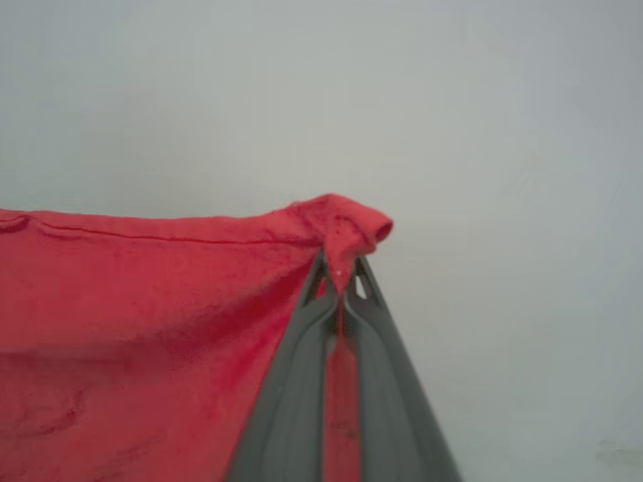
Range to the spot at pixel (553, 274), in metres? 0.372 metres
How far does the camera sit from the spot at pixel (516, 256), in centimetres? 38.2 centimetres
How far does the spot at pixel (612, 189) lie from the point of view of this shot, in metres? 0.354 metres
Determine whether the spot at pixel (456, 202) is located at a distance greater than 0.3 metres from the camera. Yes
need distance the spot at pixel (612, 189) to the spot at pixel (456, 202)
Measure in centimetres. 17.5 centimetres
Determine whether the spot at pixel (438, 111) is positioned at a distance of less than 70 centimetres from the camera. Yes
